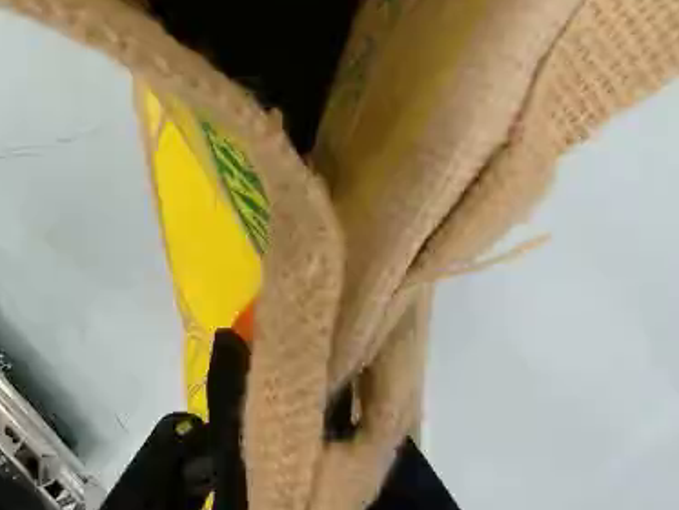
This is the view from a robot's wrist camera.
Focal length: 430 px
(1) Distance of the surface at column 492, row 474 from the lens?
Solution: 62.7 centimeters or so.
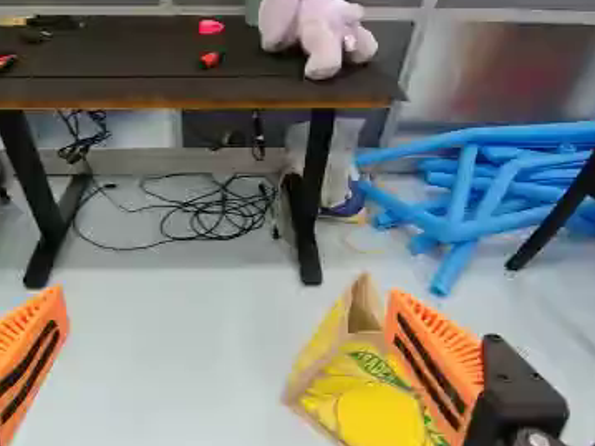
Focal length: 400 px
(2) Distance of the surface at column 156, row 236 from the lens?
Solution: 141.8 centimeters or so.
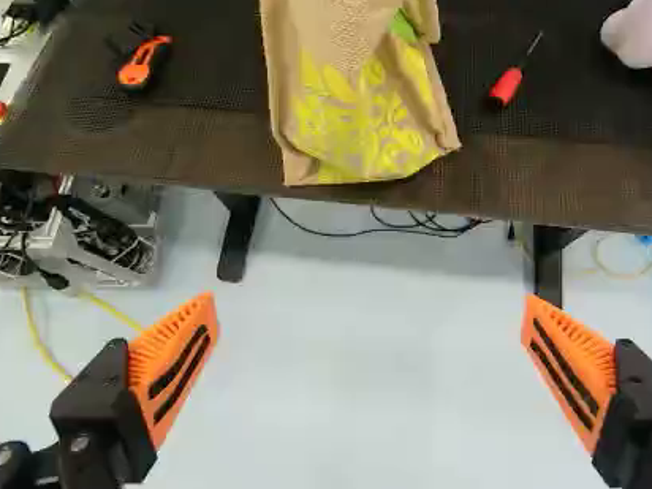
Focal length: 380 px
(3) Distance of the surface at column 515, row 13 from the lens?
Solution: 54.1 centimeters or so.
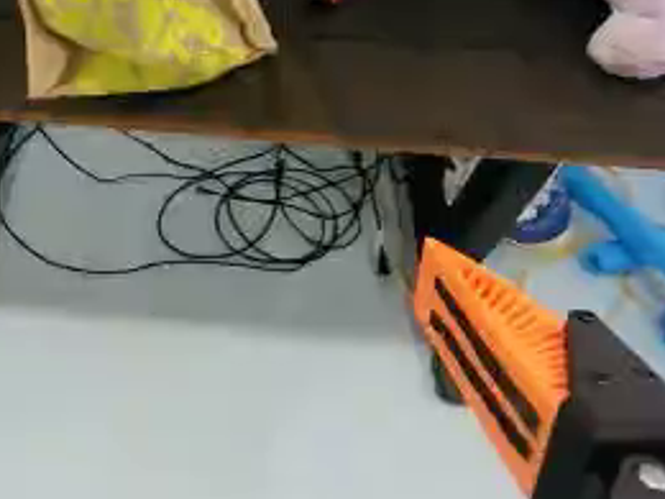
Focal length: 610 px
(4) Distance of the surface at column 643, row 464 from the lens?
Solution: 13.6 centimeters or so.
